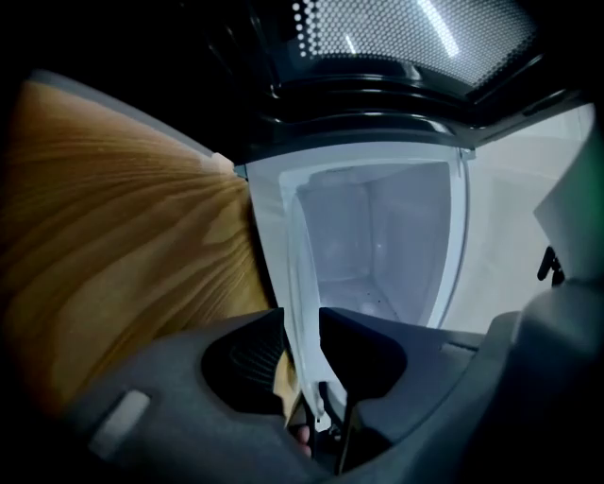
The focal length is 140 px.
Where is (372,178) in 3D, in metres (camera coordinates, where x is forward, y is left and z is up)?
(0.279, -0.153, 0.132)

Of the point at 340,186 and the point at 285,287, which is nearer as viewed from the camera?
the point at 285,287

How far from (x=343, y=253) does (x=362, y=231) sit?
0.082 metres

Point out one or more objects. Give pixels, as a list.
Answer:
- clear glass turntable plate [294, 275]

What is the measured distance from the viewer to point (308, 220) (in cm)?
37.0

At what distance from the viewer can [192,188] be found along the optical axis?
0.071 m

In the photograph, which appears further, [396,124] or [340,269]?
[340,269]

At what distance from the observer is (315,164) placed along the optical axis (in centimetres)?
10.1

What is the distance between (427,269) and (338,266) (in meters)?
0.250

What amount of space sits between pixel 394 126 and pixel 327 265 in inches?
14.21

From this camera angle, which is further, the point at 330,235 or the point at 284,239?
the point at 330,235

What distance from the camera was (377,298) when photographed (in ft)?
0.991

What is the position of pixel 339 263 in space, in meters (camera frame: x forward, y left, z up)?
(0.389, -0.104, -0.069)

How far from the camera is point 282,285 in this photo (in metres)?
0.126

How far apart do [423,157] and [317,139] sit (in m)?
0.099

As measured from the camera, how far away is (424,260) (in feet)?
0.535

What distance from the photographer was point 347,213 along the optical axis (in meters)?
0.354

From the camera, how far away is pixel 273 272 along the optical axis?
123 millimetres
